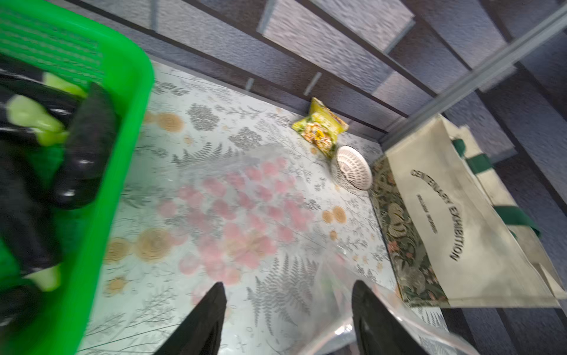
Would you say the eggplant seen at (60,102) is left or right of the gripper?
Left, that's it.

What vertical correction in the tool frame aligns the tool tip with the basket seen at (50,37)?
Jog 11.9 cm up.

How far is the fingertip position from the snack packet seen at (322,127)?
Estimated at 43.9 cm.

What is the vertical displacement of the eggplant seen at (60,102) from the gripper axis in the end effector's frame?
You need 5.5 cm up.

